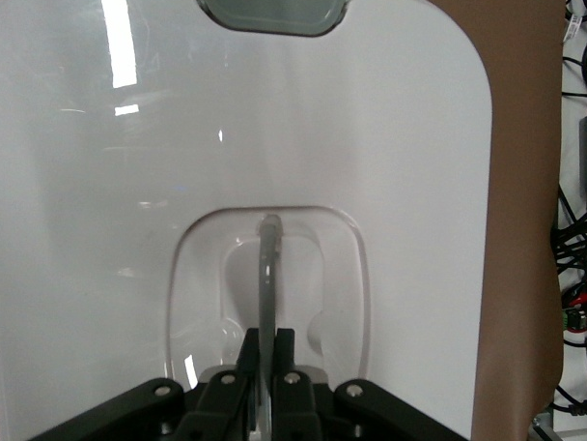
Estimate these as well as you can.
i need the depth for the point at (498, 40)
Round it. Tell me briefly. The point at (498, 40) is at a depth of 42 cm.
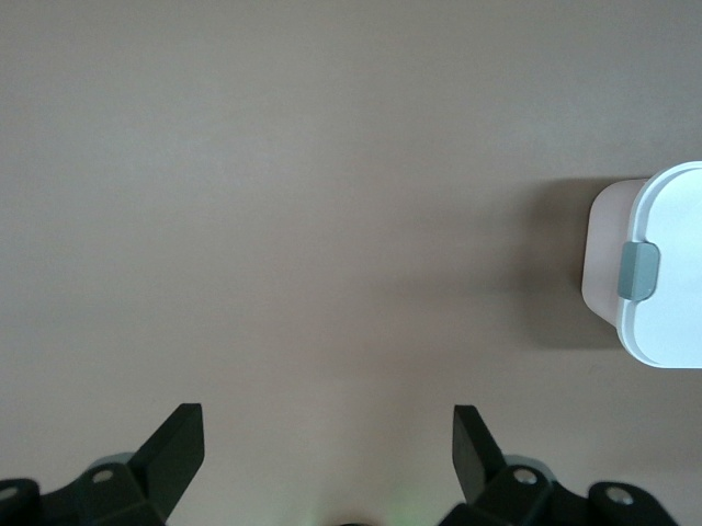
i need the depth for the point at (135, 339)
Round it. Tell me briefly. The point at (135, 339) is at a depth of 64 cm.
